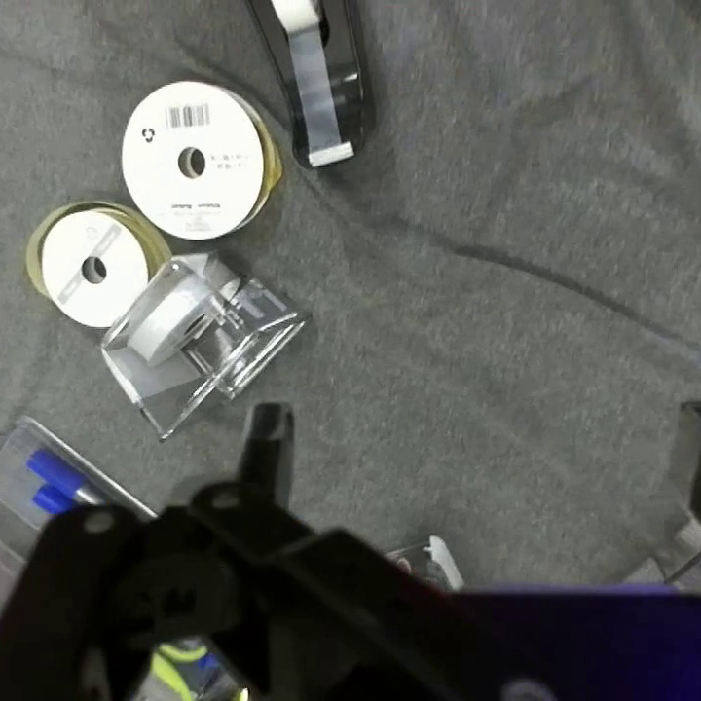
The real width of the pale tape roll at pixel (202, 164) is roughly 10.5 cm.
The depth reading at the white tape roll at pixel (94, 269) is 52.1 cm.
